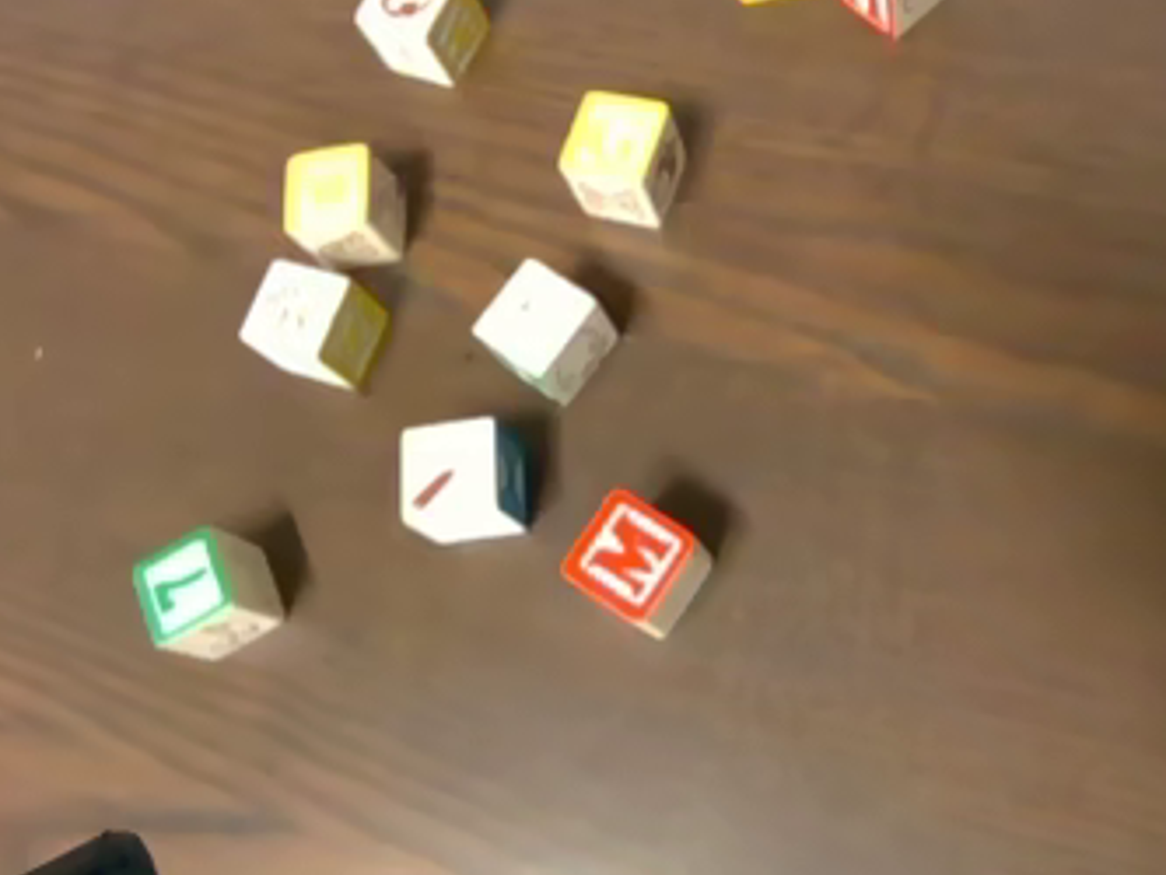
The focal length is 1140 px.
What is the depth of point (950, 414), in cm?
35.0
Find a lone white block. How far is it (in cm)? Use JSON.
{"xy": [425, 19], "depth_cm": 38.8}
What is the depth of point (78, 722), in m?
0.383
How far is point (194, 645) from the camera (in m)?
0.361
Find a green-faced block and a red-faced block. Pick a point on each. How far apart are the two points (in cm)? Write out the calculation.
Green-faced block: pixel (211, 589), depth ≈ 35.1 cm
Red-faced block: pixel (639, 561), depth ≈ 32.6 cm
Gap across the image ≈ 13.4 cm
Depth gap = 35.1 - 32.6 = 2.5 cm
Total distance = √(gap across the image² + depth gap²) = √(13.4² + 2.5²) = 13.6 cm
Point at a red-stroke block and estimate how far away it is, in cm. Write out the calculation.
Pixel: (470, 474)
Opposite edges: (400, 481), (530, 481)
Span in pixels = 530 - 400 = 130 px
Physical span ≈ 4.0 cm
Depth = focal length · physical span / span in pixels = 1140 · 4.0 / 130 = 35.1 cm
